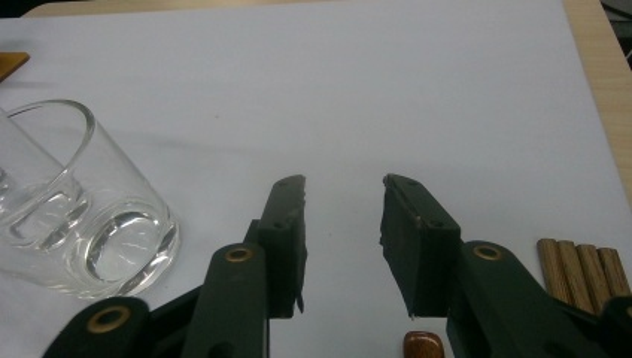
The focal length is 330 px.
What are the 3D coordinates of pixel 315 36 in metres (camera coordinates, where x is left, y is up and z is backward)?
(0.001, 0.134, -0.302)

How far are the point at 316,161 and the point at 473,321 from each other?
15.6 cm

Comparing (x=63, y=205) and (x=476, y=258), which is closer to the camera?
(x=476, y=258)

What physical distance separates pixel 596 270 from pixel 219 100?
0.261m

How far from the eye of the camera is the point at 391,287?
6.14 inches

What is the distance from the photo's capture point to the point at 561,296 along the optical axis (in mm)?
137

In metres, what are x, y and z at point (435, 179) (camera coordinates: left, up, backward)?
(-0.070, 0.000, -0.188)

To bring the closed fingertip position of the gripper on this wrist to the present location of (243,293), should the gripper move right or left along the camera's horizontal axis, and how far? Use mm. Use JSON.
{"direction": "left", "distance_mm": 22}

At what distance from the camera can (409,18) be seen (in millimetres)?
294

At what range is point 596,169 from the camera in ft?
0.578

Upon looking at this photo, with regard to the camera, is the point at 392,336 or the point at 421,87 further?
the point at 421,87

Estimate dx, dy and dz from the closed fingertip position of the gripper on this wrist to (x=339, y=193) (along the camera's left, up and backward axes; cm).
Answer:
(-0.5, -0.2, -8.1)

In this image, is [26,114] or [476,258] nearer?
[476,258]

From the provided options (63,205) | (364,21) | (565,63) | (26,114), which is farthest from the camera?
(364,21)

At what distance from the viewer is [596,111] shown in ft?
0.656

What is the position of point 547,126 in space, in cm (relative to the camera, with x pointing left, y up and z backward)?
(-14.3, 3.3, -19.8)

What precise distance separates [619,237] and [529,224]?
0.037 meters

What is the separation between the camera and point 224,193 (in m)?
0.208

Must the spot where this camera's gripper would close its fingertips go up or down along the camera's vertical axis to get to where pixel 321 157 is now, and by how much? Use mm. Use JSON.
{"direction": "up", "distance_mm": 21}

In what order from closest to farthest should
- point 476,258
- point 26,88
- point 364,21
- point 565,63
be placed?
point 476,258
point 565,63
point 364,21
point 26,88

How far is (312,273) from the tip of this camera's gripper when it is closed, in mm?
69

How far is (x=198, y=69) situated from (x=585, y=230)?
0.310 m

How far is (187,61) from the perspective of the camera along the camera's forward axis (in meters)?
0.316

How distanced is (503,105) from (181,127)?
9.26 inches

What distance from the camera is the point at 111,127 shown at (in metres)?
0.273

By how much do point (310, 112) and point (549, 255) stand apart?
0.168 metres

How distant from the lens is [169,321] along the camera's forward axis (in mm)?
62
